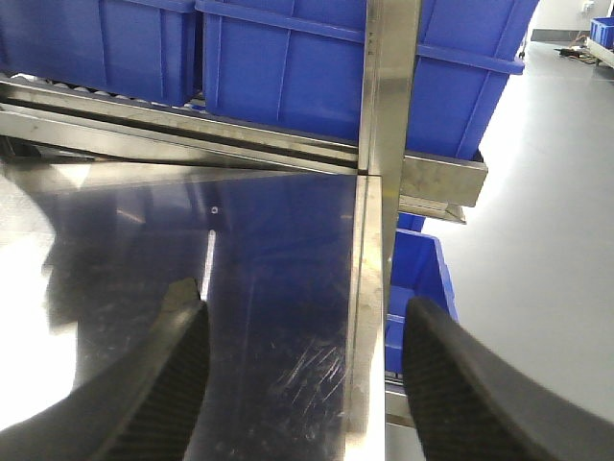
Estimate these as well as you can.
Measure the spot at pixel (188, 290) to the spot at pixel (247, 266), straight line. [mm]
About 76 mm.
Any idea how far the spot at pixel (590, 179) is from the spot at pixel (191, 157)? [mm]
They're about 2156 mm apart.
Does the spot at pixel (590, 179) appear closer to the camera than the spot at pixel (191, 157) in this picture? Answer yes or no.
No.
